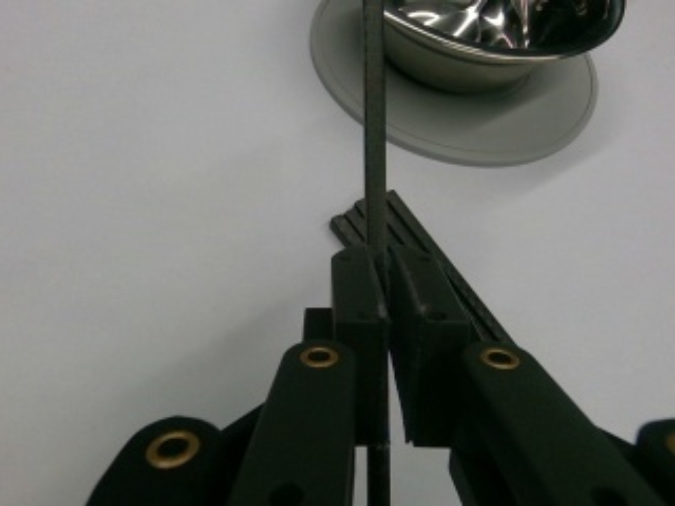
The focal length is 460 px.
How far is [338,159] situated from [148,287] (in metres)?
0.098

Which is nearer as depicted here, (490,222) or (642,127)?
(490,222)

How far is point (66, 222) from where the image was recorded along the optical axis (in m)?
0.182

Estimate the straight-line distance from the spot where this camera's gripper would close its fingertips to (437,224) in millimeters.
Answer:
95

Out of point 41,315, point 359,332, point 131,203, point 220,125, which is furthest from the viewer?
point 220,125

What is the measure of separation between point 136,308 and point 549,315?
161mm

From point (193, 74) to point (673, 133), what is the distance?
10.03 inches

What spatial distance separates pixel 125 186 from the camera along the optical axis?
19.2 cm

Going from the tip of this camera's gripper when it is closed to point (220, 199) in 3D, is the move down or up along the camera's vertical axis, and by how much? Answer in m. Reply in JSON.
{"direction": "up", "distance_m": 0.030}

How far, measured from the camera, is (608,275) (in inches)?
7.75

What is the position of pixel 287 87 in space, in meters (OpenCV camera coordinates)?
(-0.025, -0.083, 0.228)

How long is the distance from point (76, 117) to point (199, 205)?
2.96 inches

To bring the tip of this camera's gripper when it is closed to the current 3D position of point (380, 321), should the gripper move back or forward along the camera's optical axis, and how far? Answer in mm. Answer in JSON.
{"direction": "back", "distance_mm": 35}

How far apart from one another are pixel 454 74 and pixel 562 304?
113 millimetres

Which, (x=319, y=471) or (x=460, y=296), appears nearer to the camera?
(x=319, y=471)

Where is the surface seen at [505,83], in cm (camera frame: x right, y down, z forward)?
(8.1, -8.2, 22.1)

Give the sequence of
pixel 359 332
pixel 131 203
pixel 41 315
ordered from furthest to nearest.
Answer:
pixel 131 203, pixel 41 315, pixel 359 332

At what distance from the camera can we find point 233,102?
220mm

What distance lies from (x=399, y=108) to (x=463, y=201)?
2.21 inches

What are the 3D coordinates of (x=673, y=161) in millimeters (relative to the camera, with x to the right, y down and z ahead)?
(174, -47, 234)

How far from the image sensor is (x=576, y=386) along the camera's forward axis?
0.565 ft

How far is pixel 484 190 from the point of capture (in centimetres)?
21.1

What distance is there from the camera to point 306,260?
18.4cm

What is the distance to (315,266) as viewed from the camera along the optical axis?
7.22 inches

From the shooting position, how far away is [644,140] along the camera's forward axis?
23.9cm

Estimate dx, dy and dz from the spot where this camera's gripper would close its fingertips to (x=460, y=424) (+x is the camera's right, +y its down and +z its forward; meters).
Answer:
(0.010, 0.021, -0.037)
